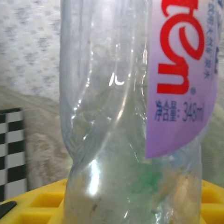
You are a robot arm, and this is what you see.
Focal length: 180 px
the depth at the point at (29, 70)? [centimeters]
I'd say 63.7cm.

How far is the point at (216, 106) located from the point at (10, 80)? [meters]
Close to 0.705m.

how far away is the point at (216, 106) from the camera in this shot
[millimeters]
Roughly 323mm from the viewpoint.

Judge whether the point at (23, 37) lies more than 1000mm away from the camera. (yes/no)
no

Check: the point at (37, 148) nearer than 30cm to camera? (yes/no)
no

